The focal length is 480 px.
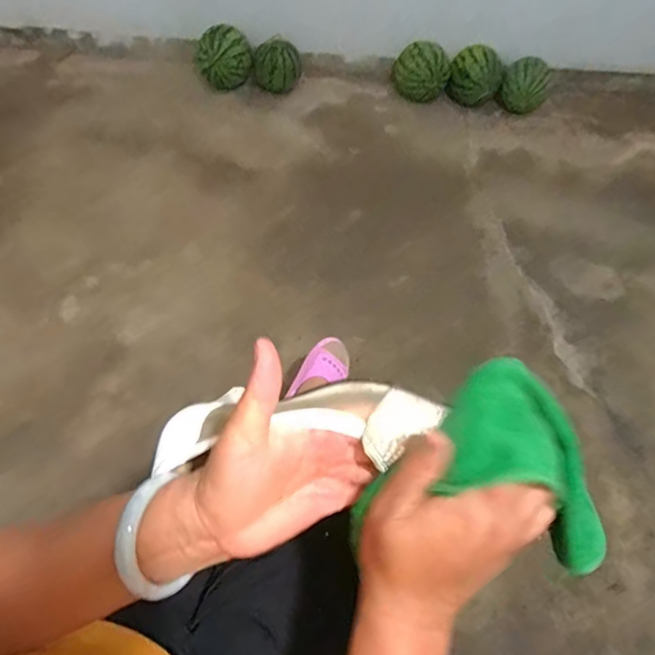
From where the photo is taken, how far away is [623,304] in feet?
4.660

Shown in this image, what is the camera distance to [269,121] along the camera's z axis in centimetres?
172.3

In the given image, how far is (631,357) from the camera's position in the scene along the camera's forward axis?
1.332 meters

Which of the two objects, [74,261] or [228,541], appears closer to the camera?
[228,541]

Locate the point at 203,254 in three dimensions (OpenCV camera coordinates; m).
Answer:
(-0.370, -0.217, 1.431)

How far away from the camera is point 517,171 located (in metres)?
1.705

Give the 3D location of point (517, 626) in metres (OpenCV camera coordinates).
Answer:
(0.392, 0.615, 0.990)

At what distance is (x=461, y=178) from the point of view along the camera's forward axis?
168.0 cm

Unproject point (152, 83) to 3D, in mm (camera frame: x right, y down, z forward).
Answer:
(-622, -870, 1712)

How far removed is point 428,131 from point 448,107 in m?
0.151

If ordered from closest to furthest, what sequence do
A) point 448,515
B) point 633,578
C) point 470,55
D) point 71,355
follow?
1. point 448,515
2. point 633,578
3. point 71,355
4. point 470,55

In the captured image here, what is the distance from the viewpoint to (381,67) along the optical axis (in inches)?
69.96

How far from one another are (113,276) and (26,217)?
0.423 m

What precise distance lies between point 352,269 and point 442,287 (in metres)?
0.267

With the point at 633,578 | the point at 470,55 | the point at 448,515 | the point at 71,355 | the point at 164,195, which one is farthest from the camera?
the point at 470,55

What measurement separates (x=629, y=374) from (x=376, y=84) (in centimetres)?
131.2

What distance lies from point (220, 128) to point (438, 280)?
969 millimetres

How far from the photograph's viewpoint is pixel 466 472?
0.844ft

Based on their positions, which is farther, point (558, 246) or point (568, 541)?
point (558, 246)

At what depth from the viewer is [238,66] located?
1.679 m

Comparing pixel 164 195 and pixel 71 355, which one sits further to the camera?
pixel 164 195

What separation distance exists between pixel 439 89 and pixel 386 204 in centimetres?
54.3

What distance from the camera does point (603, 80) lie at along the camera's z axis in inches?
70.56
